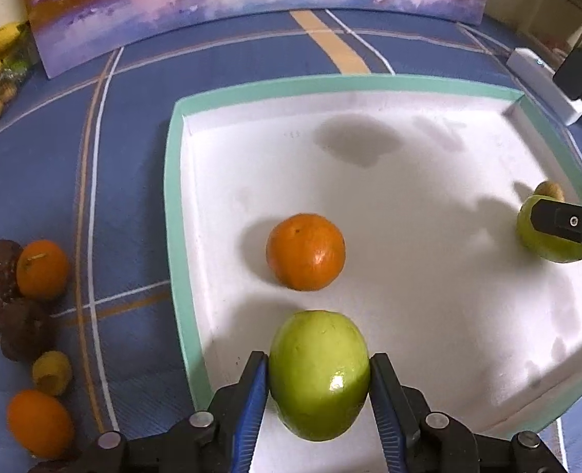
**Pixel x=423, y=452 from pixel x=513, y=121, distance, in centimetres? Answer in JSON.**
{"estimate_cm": 29.6}

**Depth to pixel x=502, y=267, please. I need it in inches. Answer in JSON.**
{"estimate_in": 6.3}

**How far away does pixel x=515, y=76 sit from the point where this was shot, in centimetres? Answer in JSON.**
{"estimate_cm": 28.3}

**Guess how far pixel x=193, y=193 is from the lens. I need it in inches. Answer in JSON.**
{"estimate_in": 6.9}

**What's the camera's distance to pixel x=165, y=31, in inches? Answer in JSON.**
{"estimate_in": 11.0}

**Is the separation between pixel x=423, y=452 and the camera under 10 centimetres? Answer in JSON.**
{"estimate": true}

